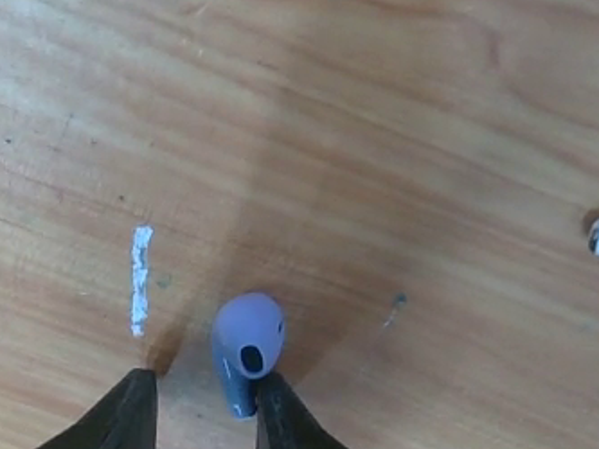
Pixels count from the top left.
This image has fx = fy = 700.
viewer distance to the surface at (11, 282): 14 centimeters.
the surface at (234, 308) vs the surface at (141, 419) nearer: The surface at (141, 419).
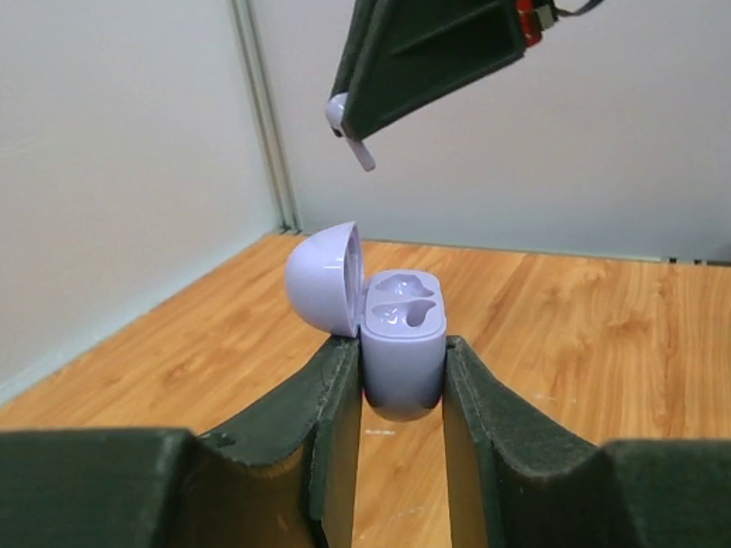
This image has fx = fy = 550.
viewer distance to the surface at (424, 385): 12 centimeters.
the surface at (314, 152) vs the surface at (476, 531) nearer: The surface at (476, 531).
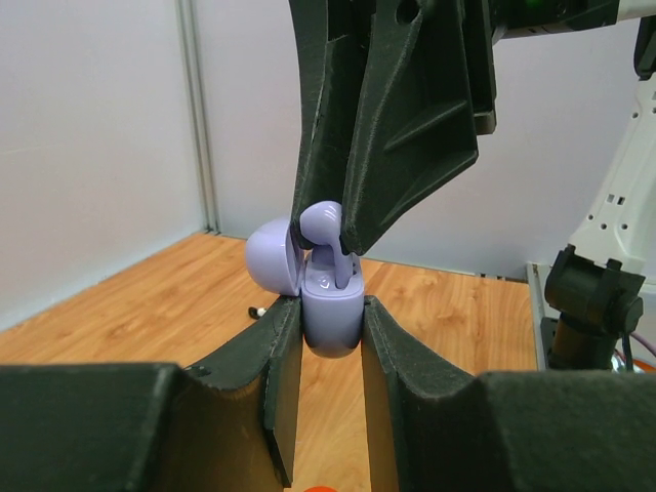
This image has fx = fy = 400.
viewer distance to the surface at (175, 359): 51 centimeters.
the surface at (620, 337) vs the surface at (90, 173) nearer: The surface at (620, 337).
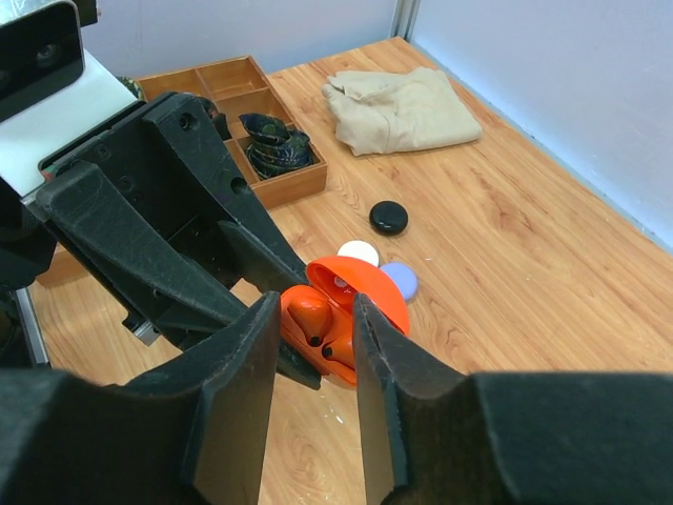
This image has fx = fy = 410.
viewer distance to the surface at (576, 101): 60 centimeters.
the surface at (646, 182) vs the surface at (375, 326) nearer: The surface at (375, 326).
